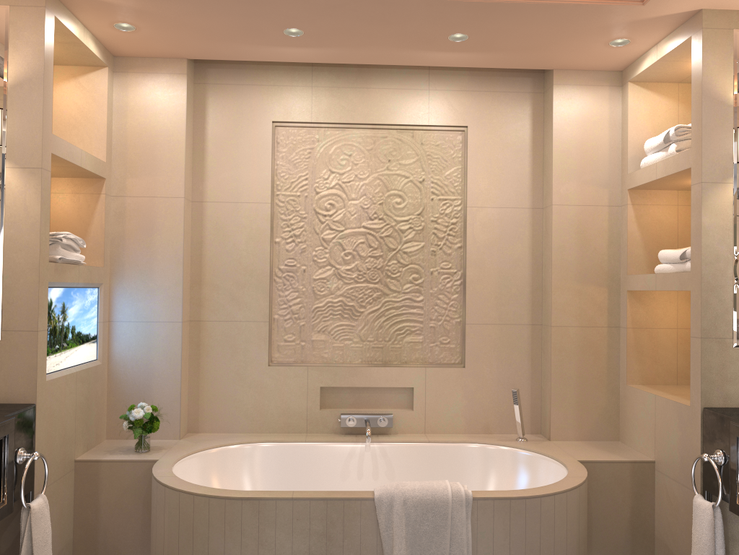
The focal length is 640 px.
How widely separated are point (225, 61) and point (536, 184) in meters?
1.83

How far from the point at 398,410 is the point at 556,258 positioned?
117 cm

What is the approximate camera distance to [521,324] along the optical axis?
3.51 meters

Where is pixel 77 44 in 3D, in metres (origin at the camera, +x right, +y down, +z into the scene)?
(-1.33, -1.06, 2.92)

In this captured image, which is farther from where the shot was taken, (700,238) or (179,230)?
(179,230)

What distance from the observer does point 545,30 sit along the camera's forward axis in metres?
2.89

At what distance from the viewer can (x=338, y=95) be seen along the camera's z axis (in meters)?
3.49

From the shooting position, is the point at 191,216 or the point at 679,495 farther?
the point at 191,216

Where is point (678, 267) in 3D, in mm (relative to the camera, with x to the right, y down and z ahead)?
(1390, -47, 2876)

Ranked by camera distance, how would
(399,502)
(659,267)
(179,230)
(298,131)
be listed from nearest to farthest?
(399,502)
(659,267)
(179,230)
(298,131)

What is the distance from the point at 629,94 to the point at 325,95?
63.0 inches

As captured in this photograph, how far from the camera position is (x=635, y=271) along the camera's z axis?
3.32 metres

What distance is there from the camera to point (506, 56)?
10.5 ft

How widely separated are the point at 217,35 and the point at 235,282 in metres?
1.24

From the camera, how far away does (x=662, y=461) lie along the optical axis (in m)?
2.92

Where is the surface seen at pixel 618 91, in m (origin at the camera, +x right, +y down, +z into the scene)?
(1.32, -0.99, 3.41)

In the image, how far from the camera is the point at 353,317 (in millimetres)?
3500

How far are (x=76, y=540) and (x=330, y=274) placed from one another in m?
1.74

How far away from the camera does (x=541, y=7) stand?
266 cm

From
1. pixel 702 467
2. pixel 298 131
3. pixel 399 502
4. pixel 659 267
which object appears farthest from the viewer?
pixel 298 131

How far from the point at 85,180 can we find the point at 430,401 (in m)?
2.12

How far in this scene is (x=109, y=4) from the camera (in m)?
2.69

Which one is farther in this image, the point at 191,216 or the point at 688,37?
the point at 191,216
